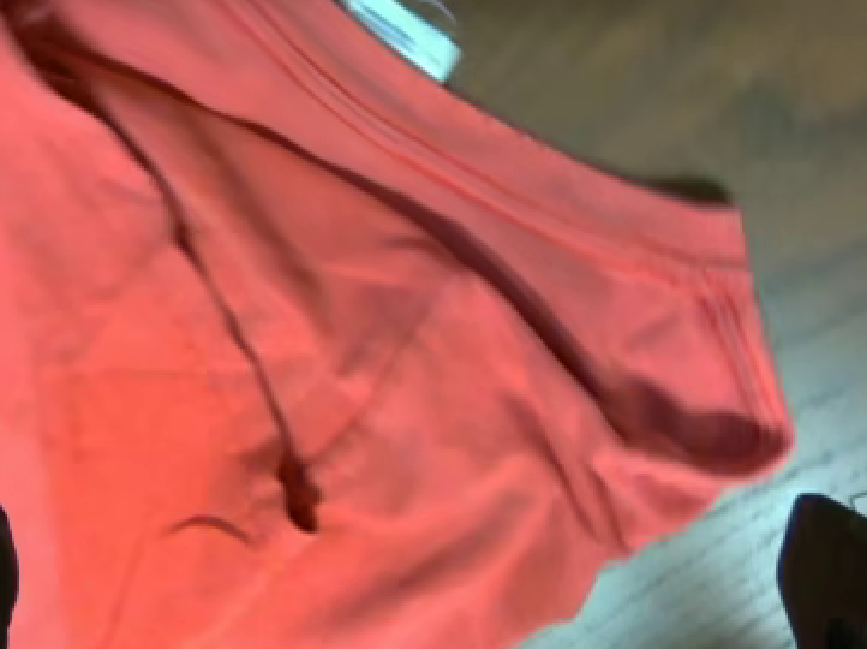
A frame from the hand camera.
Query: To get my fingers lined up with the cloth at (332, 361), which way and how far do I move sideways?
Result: left 1.8 centimetres
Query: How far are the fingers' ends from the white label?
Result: around 14.6 centimetres
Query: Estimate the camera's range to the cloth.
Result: around 23.0 centimetres
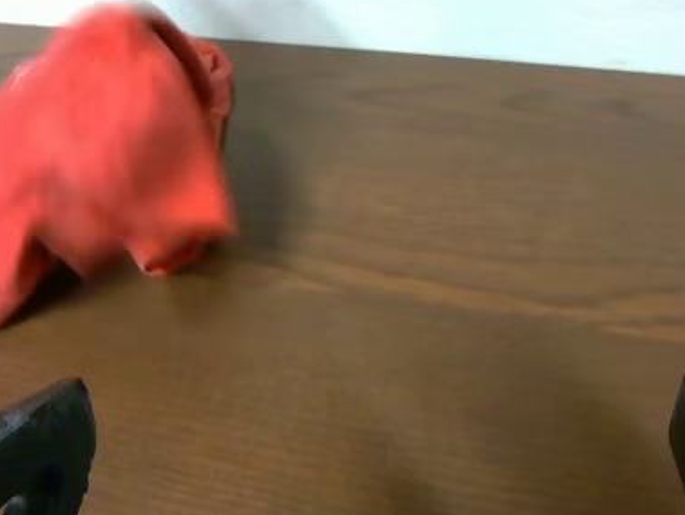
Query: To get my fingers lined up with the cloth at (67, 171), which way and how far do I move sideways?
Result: left 15.6 centimetres
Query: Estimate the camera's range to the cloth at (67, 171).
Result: around 29.2 centimetres
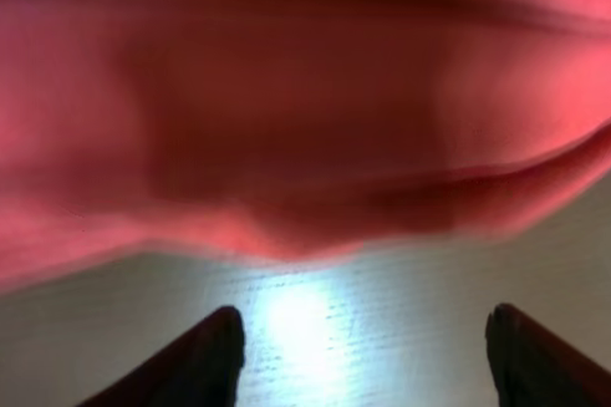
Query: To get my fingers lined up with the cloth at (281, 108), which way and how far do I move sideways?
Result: left 2.8 centimetres
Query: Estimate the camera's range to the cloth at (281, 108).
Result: around 13.5 centimetres
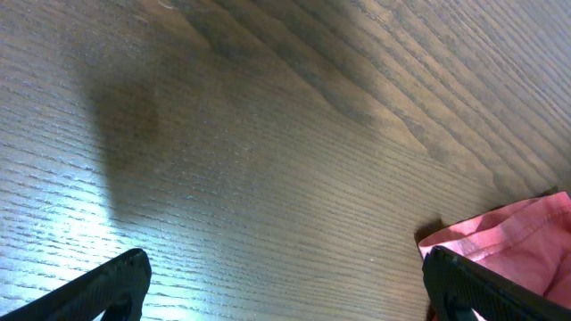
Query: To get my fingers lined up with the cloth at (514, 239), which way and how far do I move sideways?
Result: right 20.3 centimetres
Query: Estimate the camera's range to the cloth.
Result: around 25.6 centimetres
